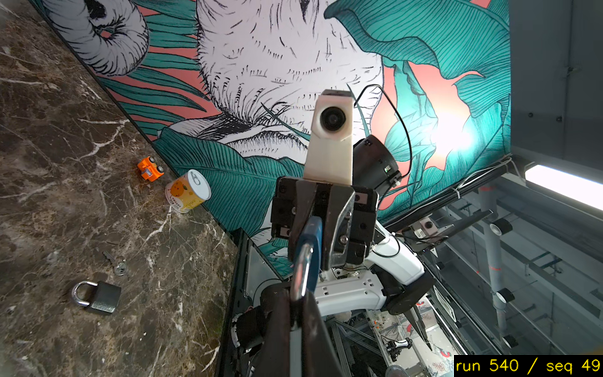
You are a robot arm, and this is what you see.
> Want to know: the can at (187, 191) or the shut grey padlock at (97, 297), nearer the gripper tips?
the shut grey padlock
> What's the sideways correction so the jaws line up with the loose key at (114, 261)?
10.2 inches left
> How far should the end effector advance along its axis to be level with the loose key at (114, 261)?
6.6 inches
